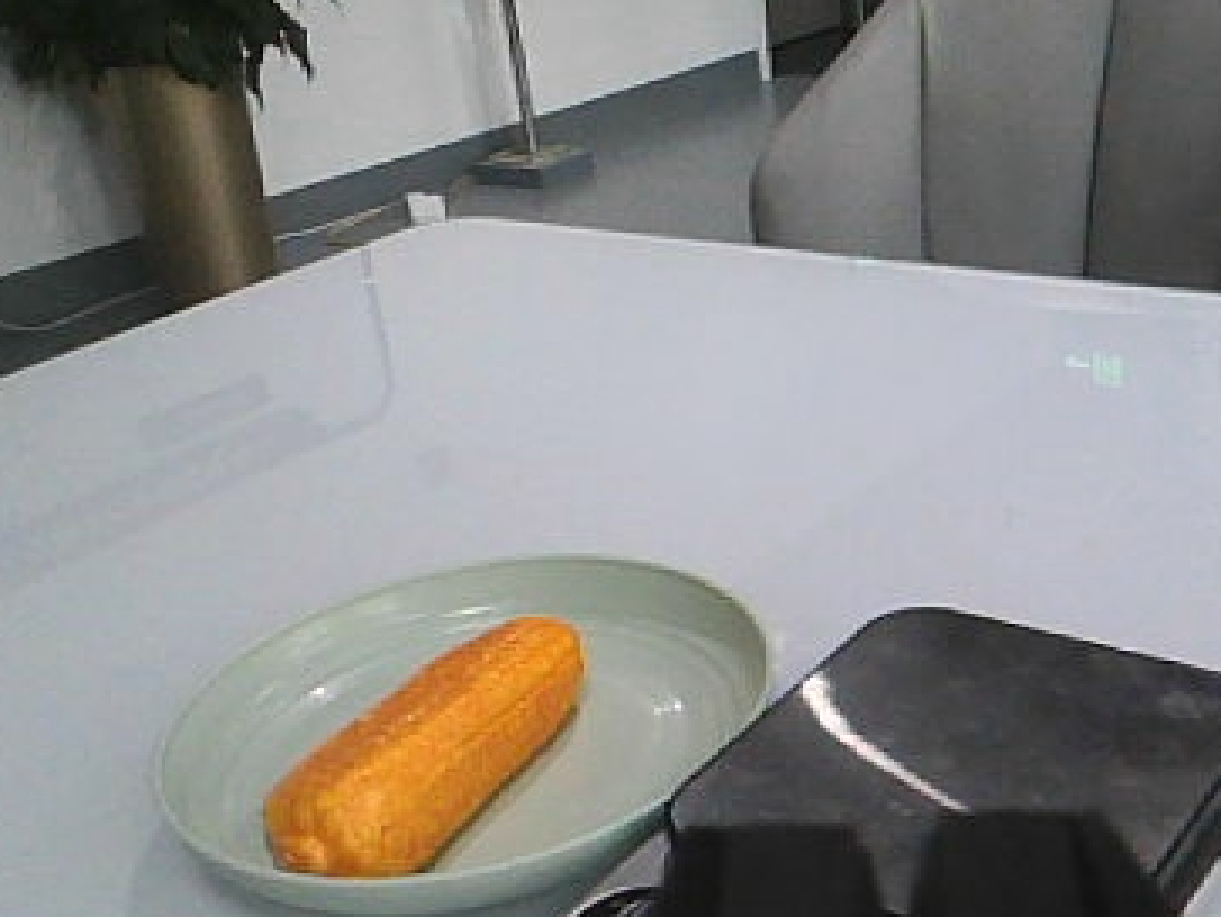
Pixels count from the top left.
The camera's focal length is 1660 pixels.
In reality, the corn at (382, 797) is 4.3 centimeters wide.
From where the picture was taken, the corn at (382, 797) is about 47.6 centimeters away.
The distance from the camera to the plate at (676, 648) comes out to 59.5 centimeters.
